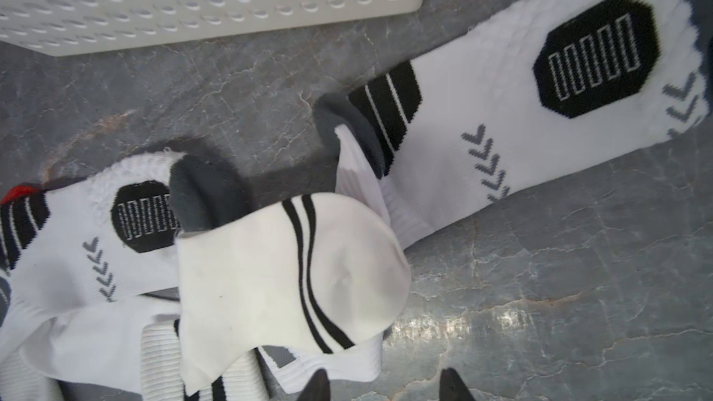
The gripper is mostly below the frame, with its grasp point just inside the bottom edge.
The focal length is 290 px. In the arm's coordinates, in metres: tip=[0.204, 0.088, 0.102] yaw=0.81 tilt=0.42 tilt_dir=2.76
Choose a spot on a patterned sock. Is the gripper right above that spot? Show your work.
Patterned sock: pixel (587, 74)
Spot straight below the gripper: (407, 297)
Offset right in the image ~ 0.092 m
Offset up in the image ~ 0.118 m
Image right, in the arm's axes = (cos(yaw), sin(yaw)) = (cos(0.81), sin(0.81)) = (0.689, 0.724)
Image up, in the arm's axes = (-sin(yaw), cos(yaw)) = (-0.724, 0.689)
Move = offset right * image right + offset up * image up = 0.092 * (0.689, 0.724) + 0.118 * (-0.724, 0.689) = (-0.022, 0.148) m
Target = tip + move = (0.204, 0.088) + (-0.022, 0.148) = (0.182, 0.236) m
Distance to move = sqrt((-0.022)**2 + 0.148**2) = 0.150 m
Lined up (within 0.02 m)? 0.150 >= 0.02, so no
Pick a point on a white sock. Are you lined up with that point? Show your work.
White sock: pixel (247, 264)
Spot straight below the gripper: (407, 297)
Offset right in the image ~ -0.081 m
Offset up in the image ~ 0.026 m
Image right, in the arm's axes = (cos(yaw), sin(yaw)) = (cos(0.81), sin(0.81)) = (0.689, 0.724)
Image up, in the arm's axes = (-sin(yaw), cos(yaw)) = (-0.724, 0.689)
Move = offset right * image right + offset up * image up = -0.081 * (0.689, 0.724) + 0.026 * (-0.724, 0.689) = (-0.075, -0.041) m
Target = tip + move = (0.204, 0.088) + (-0.075, -0.041) = (0.129, 0.047) m
Distance to move = sqrt((-0.075)**2 + (-0.041)**2) = 0.085 m
Lined up (within 0.02 m)? 0.085 >= 0.02, so no
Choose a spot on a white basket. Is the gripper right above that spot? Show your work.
White basket: pixel (56, 13)
Spot straight below the gripper: (407, 297)
Offset right in the image ~ -0.182 m
Offset up in the image ~ 0.148 m
Image right, in the arm's axes = (cos(yaw), sin(yaw)) = (cos(0.81), sin(0.81)) = (0.689, 0.724)
Image up, in the arm's axes = (-sin(yaw), cos(yaw)) = (-0.724, 0.689)
Move = offset right * image right + offset up * image up = -0.182 * (0.689, 0.724) + 0.148 * (-0.724, 0.689) = (-0.233, -0.030) m
Target = tip + move = (0.204, 0.088) + (-0.233, -0.030) = (-0.029, 0.058) m
Distance to move = sqrt((-0.233)**2 + (-0.030)**2) = 0.235 m
Lined up (within 0.02 m)? 0.235 >= 0.02, so no
